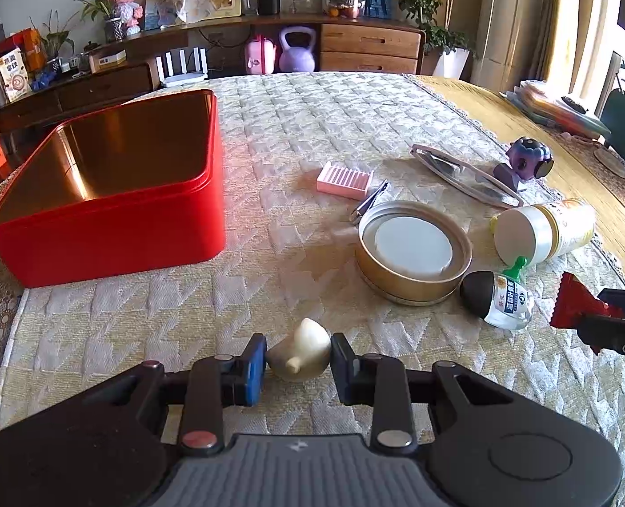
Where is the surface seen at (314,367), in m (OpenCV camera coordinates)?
(0.001, 0.046, 0.130)

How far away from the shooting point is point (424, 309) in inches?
7.61

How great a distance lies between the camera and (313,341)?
0.132m

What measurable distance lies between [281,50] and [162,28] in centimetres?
65.5

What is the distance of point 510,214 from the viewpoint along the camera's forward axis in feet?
0.684

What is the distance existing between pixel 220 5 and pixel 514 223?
1.748 metres

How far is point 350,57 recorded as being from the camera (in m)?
1.383

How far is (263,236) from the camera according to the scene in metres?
0.232

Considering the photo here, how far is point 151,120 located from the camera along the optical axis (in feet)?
0.965

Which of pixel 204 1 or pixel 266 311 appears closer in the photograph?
pixel 266 311

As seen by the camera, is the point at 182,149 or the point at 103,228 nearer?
the point at 103,228

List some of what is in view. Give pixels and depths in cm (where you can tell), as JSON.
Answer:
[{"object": "small cream figurine", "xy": [299, 357], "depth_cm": 12.9}, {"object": "red tin", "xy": [123, 188]}]

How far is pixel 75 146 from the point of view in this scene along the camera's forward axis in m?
0.281

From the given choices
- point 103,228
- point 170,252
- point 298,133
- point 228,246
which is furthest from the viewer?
point 298,133

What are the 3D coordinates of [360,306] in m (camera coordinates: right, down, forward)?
(0.028, 0.031, 0.193)

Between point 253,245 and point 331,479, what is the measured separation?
189 millimetres

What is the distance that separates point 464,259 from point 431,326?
0.048m

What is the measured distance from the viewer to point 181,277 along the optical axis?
20.4cm
